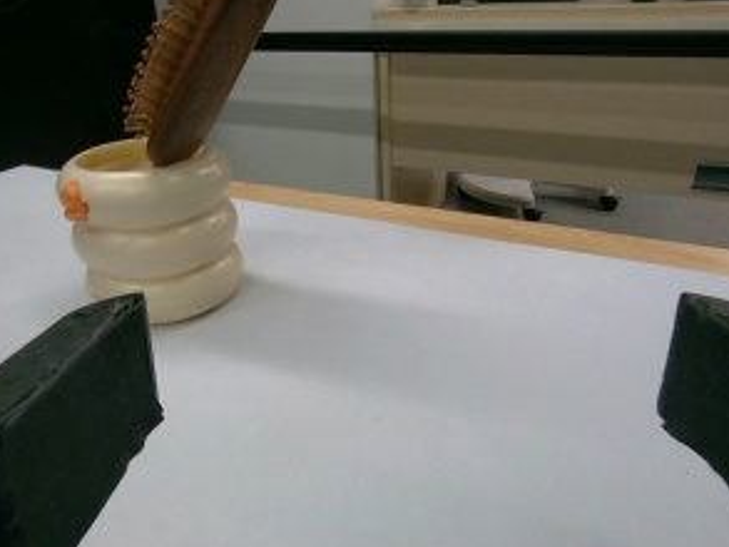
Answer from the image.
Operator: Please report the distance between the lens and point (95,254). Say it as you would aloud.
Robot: Three hundred eleven millimetres
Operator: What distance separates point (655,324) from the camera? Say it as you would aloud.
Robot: Three hundred twenty-two millimetres
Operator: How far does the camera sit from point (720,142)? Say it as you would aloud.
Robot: One thousand two hundred twenty-two millimetres
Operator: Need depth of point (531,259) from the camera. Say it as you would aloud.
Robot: Four hundred two millimetres
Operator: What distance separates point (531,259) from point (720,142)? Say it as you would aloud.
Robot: One thousand one hundred millimetres
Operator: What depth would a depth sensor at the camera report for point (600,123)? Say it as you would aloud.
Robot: One thousand three hundred fifteen millimetres
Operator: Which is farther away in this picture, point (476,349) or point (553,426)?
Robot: Point (476,349)
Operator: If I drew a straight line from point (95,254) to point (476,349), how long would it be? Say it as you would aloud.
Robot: Two hundred twenty-six millimetres
